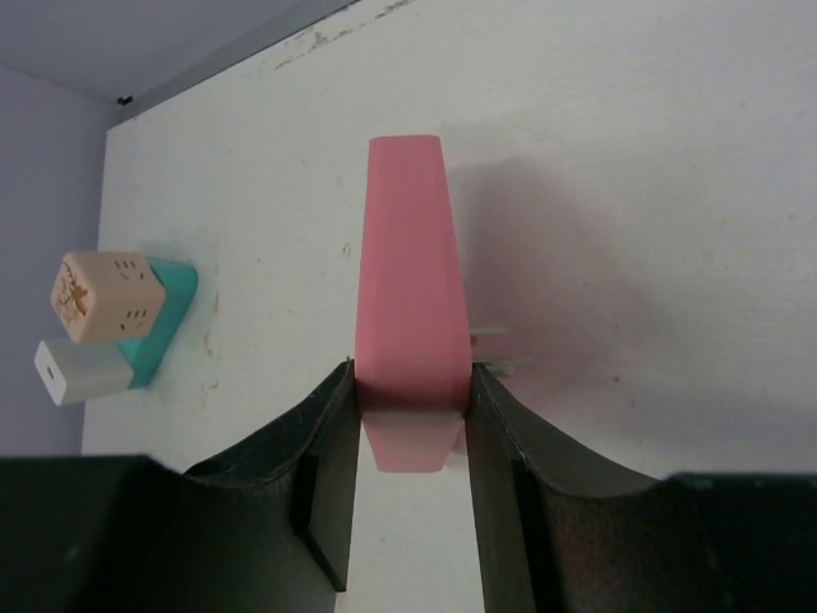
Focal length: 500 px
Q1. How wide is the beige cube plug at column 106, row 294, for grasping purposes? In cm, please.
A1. 8.4

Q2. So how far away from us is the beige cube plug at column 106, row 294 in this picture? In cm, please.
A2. 36.5

